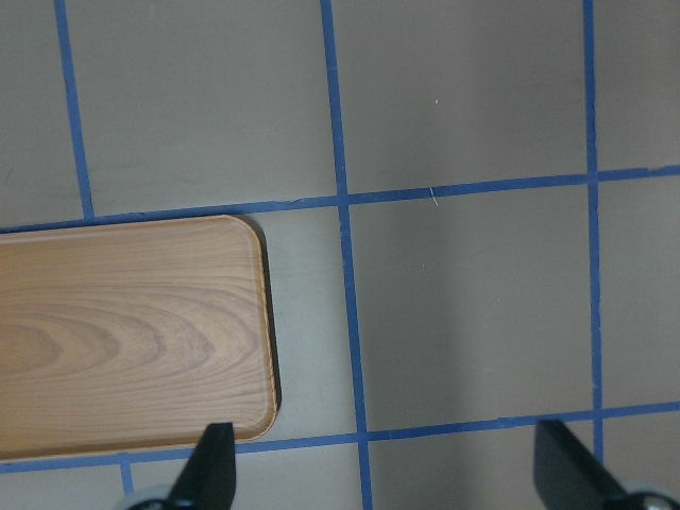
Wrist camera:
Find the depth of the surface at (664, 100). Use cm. Approximately 46.8 cm
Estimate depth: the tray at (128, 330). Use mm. Approximately 482 mm
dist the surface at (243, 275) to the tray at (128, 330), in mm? Approximately 127 mm
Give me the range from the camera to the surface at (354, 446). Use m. Approximately 0.502 m
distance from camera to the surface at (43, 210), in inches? Approximately 18.5 in
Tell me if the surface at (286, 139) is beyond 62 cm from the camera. Nope
